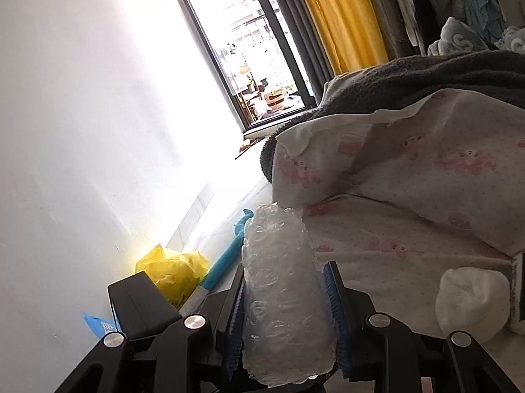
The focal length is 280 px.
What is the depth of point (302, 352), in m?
0.086
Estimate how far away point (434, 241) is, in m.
0.285
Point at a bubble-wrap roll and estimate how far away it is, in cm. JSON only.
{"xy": [281, 299], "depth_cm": 9.4}
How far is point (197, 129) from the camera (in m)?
1.762
